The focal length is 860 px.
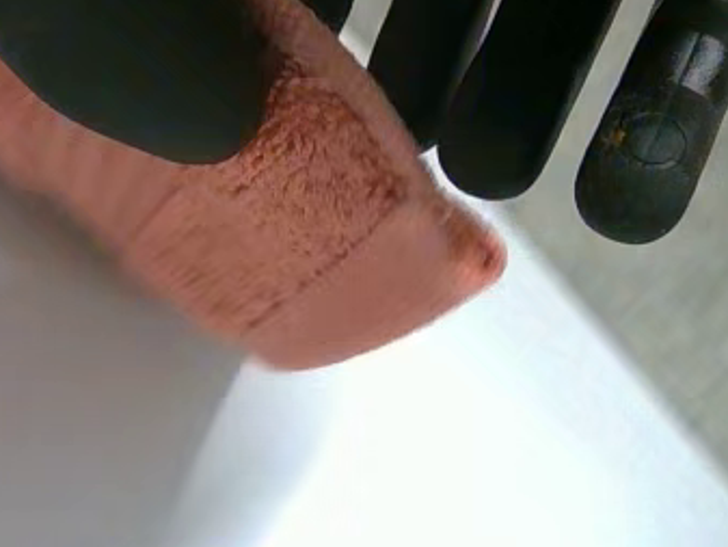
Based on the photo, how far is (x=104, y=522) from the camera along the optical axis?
210 millimetres

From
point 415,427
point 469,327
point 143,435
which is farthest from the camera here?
point 469,327

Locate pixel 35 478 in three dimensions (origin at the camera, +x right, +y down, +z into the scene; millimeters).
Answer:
(-77, 48, 203)

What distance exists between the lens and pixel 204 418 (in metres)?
0.255

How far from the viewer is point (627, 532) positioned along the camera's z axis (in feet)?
1.431

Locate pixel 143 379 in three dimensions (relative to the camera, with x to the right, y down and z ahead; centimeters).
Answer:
(-6.3, 3.0, 24.5)

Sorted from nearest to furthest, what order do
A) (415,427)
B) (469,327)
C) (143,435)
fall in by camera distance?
(143,435) < (415,427) < (469,327)

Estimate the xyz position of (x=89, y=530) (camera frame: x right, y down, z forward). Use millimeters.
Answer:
(-65, 61, 206)

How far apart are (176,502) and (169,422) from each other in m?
0.024

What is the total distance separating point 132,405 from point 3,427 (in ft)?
0.130

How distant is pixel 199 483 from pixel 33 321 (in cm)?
6.3

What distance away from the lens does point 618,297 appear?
63.7cm

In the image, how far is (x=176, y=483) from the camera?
0.766 feet

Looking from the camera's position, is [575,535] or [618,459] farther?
[618,459]

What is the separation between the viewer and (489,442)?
38.3cm

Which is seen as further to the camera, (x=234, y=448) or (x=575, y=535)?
(x=575, y=535)

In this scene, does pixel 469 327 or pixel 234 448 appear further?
pixel 469 327

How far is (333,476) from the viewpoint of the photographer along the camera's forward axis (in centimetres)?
28.4

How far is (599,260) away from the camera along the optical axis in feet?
2.082

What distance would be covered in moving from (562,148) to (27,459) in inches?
19.37

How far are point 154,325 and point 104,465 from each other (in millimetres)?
53

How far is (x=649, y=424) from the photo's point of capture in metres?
0.576

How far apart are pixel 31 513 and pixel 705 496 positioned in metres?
0.493
